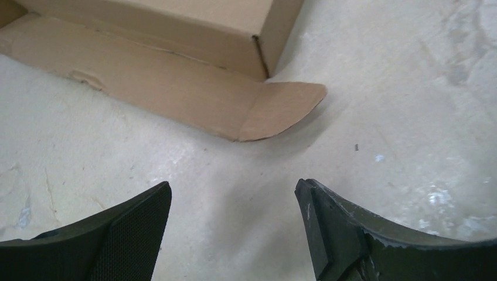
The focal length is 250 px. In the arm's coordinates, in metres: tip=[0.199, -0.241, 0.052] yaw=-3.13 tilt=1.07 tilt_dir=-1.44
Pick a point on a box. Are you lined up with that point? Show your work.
Box: at (178, 55)
Going straight down, the gripper lands at: (252, 187)
Error right in the picture ≈ -0.060 m
Error up in the picture ≈ 0.106 m
Picture right, in the arm's axes = (cos(yaw), sin(yaw)) = (cos(-3.13), sin(-3.13)) = (-1.000, -0.012)
Picture up, in the arm's axes = (-sin(yaw), cos(yaw)) = (0.012, -1.000)
Move = error right × picture right + error up × picture up = -0.060 × (-1.000, -0.012) + 0.106 × (0.012, -1.000) = (0.061, -0.105) m
Target = tip + move = (0.199, -0.241) + (0.061, -0.105) = (0.260, -0.346) m
Length of the move = √(0.061² + (-0.105)²) = 0.121 m
Lined up (within 0.02 m)? 0.121 ≥ 0.02, so no
